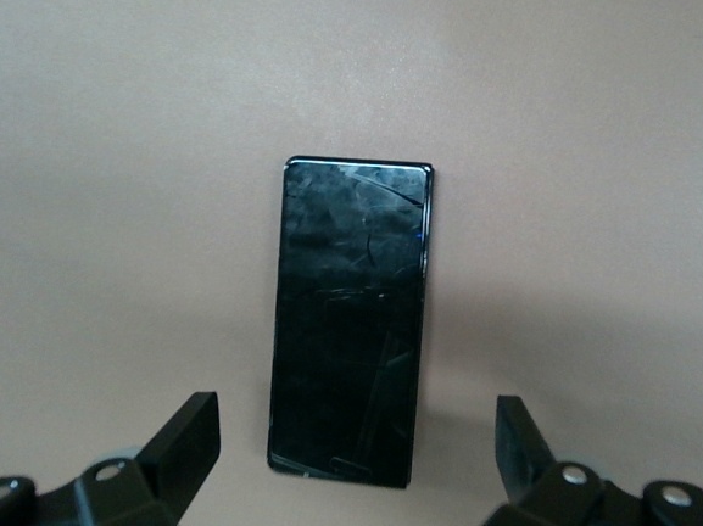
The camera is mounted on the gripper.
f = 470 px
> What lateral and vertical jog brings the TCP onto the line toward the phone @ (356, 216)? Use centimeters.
Needs 0.6cm to the left and 6.1cm up to point at the phone.
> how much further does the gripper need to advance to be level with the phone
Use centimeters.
Around 7.1cm forward.
